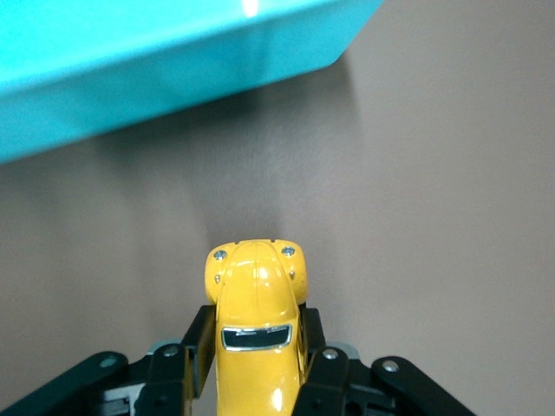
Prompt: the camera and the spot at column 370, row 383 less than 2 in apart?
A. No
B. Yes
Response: A

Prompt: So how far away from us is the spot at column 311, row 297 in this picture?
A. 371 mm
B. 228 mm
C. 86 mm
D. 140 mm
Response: B

